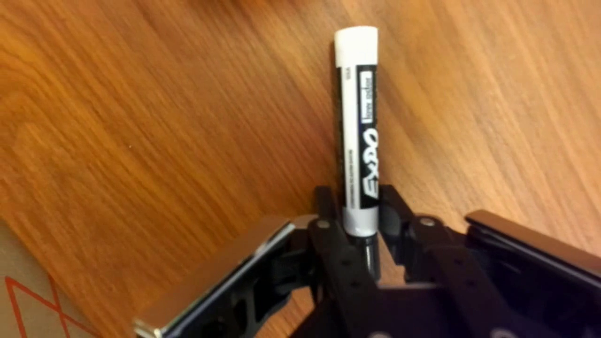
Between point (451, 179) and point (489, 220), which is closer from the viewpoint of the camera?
point (489, 220)

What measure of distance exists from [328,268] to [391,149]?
3.64 inches

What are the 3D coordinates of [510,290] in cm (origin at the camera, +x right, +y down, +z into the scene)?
(7.0, 4.0, 11.5)

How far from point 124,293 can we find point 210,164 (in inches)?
3.33

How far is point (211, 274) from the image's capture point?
0.330 ft

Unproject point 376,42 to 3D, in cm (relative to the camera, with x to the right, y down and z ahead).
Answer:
(3.3, -5.6, 15.1)

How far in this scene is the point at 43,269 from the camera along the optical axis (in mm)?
181

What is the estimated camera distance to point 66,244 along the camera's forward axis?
17.7 centimetres

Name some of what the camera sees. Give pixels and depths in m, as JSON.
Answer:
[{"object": "black marker", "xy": [361, 136], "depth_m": 0.154}]

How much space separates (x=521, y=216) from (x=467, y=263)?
0.108m

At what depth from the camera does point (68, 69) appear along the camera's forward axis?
6.37 inches

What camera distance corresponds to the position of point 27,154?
0.168 meters

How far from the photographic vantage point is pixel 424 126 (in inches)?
6.70

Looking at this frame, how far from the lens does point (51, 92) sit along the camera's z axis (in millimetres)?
163

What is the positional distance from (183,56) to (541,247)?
0.160 metres

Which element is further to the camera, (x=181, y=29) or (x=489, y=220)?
(x=181, y=29)

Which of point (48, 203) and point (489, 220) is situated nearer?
point (489, 220)

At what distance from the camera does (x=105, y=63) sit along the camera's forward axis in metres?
0.162
